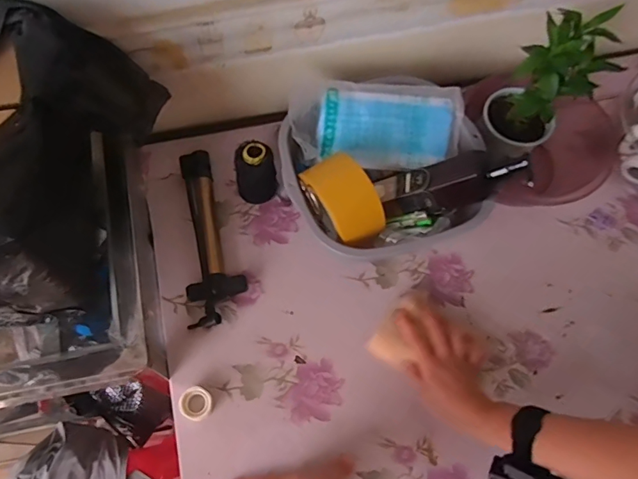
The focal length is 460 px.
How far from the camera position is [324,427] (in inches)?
23.14

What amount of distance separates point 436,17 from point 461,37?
0.065 meters

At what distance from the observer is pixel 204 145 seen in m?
0.726

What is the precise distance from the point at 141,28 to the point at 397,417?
59.4 centimetres

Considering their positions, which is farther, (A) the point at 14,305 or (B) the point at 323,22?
(B) the point at 323,22

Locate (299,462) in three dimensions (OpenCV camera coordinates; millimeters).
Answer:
(-26, 285, 565)

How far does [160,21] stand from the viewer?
0.582m

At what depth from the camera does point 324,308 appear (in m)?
0.663

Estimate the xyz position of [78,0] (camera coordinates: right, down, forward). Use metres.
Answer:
(-0.285, -0.280, 0.541)

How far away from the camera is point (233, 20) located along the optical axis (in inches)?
23.94

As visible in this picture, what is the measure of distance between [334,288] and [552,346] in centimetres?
30.2

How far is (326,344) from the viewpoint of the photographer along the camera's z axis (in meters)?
0.637

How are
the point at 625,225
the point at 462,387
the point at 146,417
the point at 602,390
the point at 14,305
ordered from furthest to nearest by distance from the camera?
the point at 146,417
the point at 625,225
the point at 602,390
the point at 462,387
the point at 14,305

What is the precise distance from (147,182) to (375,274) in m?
0.383

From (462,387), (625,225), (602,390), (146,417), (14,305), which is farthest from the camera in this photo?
(146,417)

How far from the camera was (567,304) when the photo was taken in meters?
0.694

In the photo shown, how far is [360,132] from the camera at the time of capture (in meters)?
0.671

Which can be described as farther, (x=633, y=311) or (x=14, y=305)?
(x=633, y=311)

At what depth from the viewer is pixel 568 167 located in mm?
796

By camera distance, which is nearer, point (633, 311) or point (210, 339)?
point (210, 339)

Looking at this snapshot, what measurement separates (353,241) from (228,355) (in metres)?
0.230

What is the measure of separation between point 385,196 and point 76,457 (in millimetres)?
706

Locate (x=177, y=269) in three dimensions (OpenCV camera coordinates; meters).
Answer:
(-0.211, 0.045, 0.662)
